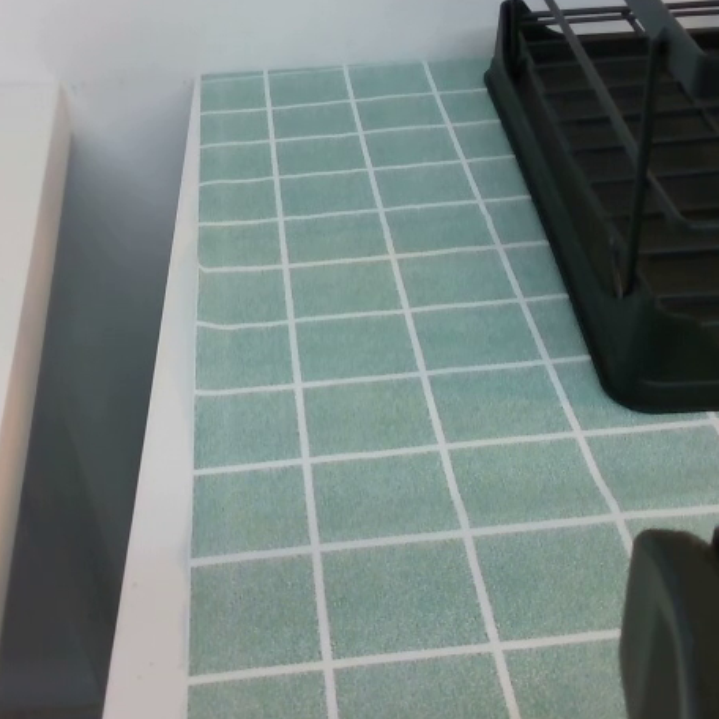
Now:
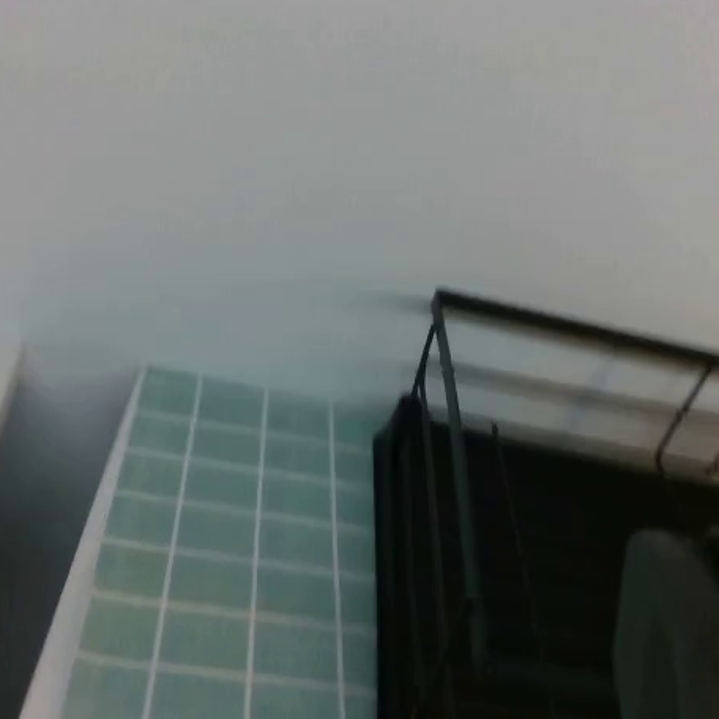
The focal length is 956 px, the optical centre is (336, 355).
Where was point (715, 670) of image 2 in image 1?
on the gripper
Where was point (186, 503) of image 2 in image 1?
[284, 177]
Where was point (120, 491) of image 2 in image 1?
[205, 183]
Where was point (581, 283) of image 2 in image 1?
out of view
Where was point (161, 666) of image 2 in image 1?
[299, 320]
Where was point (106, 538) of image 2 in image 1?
[202, 223]
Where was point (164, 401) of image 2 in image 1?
[230, 98]
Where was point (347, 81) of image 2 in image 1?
out of view
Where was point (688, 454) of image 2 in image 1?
out of view
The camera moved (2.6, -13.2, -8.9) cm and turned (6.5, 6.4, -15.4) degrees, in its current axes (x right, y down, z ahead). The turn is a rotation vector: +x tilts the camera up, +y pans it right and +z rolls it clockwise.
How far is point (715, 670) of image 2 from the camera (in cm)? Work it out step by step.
Same point in image 1: it moves with the camera, so can't triangulate
Estimated depth ≈ 8.1 cm
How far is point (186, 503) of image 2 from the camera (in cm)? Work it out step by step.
Same point in image 1: (284, 177)
Lens distortion: small
With the camera's turn undone = (284, 177) rotated by (-6.5, -6.4, 15.4) degrees = (213, 263)
Disparity in y = 263 - 503 = -240 px
Pixels from centre = 263 - 355 = -92 px
Depth = (focal length * move down - pixels from centre * move ahead) / disparity = (956 * (-13.2) - (-92) * (-8.9)) / (-240) = (-12619.2 - 818.8) / (-240) = -13438 / (-240) = 56.0 cm
